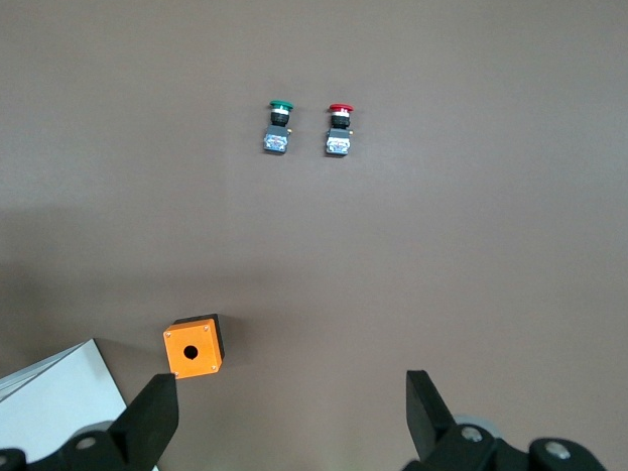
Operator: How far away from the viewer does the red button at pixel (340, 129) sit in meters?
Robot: ~0.624 metres
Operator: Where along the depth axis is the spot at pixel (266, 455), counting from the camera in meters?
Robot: ~0.694 metres
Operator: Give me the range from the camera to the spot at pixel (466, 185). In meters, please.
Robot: ~0.665 metres
